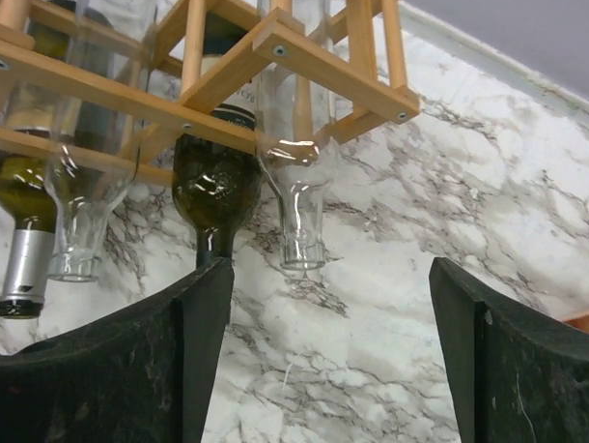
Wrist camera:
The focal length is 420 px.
Q: Which side of the fingers is the dark green wine bottle at column 216, row 171 on, and how far over? [cm] Round it. Reply in plain English.
A: For the dark green wine bottle at column 216, row 171: 10 centimeters left.
Q: What distance is the rack at column 6, row 63 from the robot's fingertips? [cm] Round it. Reply in plain English.
A: About 22 centimeters straight-line.
Q: Work out how far left or right the dark labelled bottle at column 16, row 176 is from the claw. [cm] Round it. Reply in plain English.
A: It comes to 27 centimeters left.
Q: How far ahead of your fingertips is the dark green wine bottle at column 216, row 171, counting only the way the gripper faces? [cm] Round it. Reply in plain English.
A: Around 16 centimeters forward.
Q: If the hand keeps moving straight where it points, how far until the fingertips are level with the dark labelled bottle at column 16, row 176? [cm] Round it. Reply in plain English.
A: Estimated 16 centimeters.
